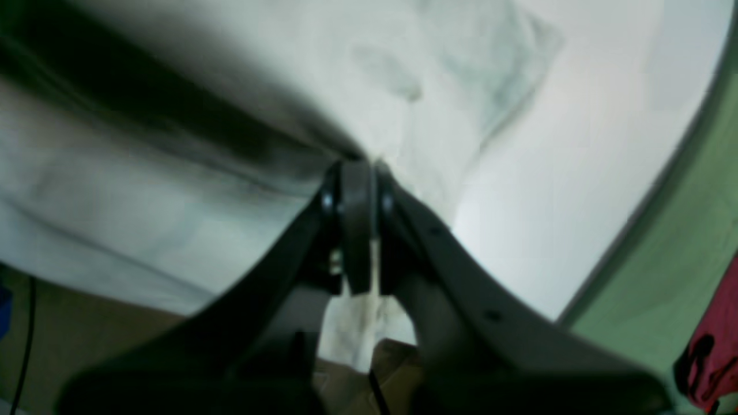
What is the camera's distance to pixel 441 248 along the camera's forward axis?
0.07 meters

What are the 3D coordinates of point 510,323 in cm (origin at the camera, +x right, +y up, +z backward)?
(2.5, -2.0, -5.6)

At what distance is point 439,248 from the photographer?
0.244 ft

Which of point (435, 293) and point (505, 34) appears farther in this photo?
point (505, 34)

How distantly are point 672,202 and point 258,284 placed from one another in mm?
310

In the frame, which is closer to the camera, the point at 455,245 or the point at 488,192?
the point at 455,245

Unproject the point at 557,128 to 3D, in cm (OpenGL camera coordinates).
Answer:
(11.5, 4.8, -19.3)

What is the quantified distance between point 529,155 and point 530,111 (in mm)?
26

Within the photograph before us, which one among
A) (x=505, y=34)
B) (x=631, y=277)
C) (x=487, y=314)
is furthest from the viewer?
(x=631, y=277)

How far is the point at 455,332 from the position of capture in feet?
0.20

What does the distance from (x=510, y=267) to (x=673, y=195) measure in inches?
5.66

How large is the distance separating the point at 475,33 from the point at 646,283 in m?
0.26

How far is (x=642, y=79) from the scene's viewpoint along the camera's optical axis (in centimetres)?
19.7

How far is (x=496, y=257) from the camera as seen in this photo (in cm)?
21.5

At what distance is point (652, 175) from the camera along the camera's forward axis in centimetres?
22.7

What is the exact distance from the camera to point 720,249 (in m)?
0.29

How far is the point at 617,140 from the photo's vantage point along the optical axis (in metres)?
0.21

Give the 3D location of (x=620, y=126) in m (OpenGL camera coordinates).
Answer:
(0.164, 0.053, -0.206)

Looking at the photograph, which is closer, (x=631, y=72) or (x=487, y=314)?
(x=487, y=314)

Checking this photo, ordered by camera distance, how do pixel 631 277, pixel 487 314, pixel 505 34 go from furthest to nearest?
pixel 631 277
pixel 505 34
pixel 487 314

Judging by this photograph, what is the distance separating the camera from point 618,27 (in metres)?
0.18

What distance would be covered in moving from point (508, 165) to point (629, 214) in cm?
12.2

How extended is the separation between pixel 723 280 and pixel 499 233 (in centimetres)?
28.9
